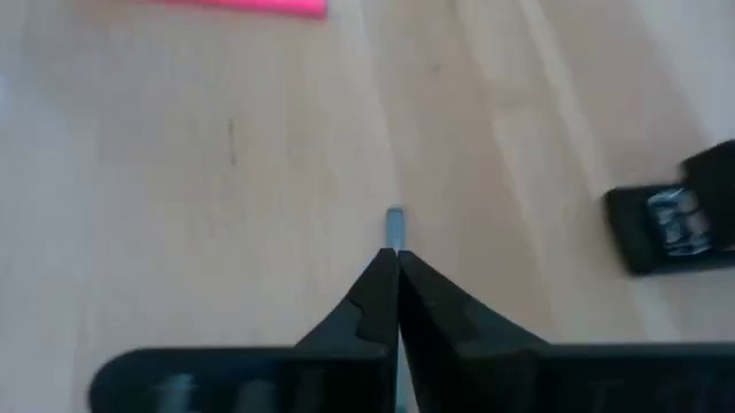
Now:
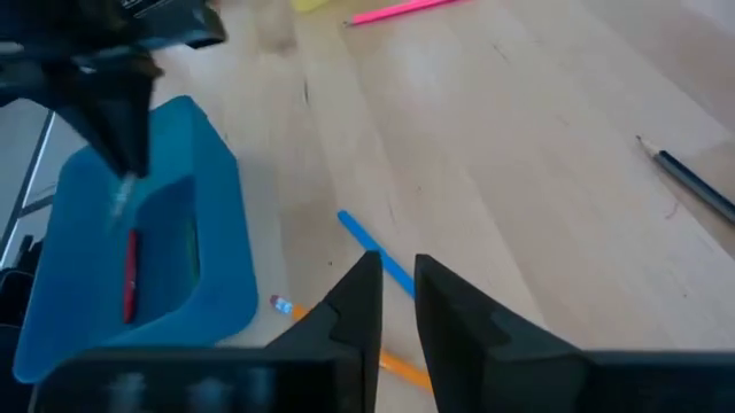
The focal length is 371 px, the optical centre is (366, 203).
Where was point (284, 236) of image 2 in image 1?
out of view
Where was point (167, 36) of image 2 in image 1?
moved
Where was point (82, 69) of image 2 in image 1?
out of view
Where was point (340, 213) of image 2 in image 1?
out of view
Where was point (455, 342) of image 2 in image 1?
on the gripper
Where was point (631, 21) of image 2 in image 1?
[425, 147]
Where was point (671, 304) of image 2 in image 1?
out of view
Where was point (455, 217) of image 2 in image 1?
out of view
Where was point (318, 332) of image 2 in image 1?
on the gripper
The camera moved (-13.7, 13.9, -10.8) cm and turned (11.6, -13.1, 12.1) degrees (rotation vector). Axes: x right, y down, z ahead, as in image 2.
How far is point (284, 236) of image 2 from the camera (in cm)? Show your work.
Same point in image 1: out of view, so can't triangulate
Estimated depth ≈ 28.4 cm
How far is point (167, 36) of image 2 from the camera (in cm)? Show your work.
Same point in image 1: it moved, so can't triangulate
Estimated depth ≈ 23.6 cm
